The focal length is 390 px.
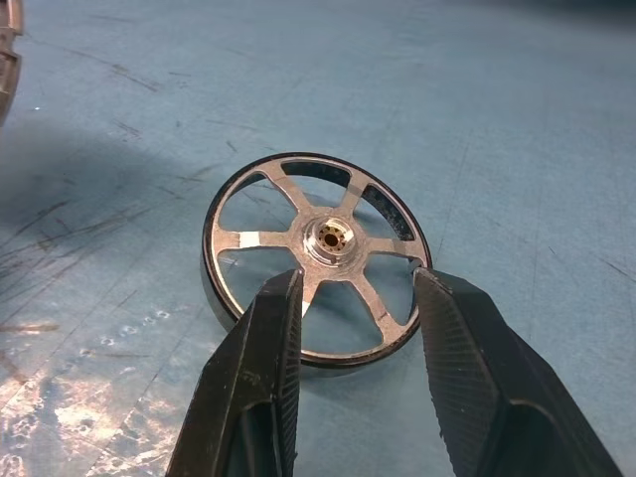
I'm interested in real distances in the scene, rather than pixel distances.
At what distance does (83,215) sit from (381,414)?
0.149 metres

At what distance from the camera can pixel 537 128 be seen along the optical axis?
0.778ft

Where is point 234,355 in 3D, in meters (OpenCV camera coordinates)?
(-0.013, 0.020, 0.068)

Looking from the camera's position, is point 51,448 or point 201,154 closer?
point 51,448

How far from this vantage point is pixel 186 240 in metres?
0.168

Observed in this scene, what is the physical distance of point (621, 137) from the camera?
0.237 metres

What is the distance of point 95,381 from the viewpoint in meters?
0.129

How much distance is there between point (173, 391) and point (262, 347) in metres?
0.077

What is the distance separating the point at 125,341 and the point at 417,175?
0.510 feet

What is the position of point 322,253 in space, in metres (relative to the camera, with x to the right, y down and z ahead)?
(0.004, 0.005, 0.127)

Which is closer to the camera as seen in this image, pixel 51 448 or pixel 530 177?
pixel 51 448

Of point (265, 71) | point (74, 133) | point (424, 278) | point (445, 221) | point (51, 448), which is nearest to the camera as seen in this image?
point (424, 278)

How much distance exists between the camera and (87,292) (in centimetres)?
14.9

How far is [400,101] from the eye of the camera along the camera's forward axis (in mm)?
246

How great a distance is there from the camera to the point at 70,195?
0.180m

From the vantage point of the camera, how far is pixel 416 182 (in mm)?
201

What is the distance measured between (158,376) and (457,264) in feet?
0.416
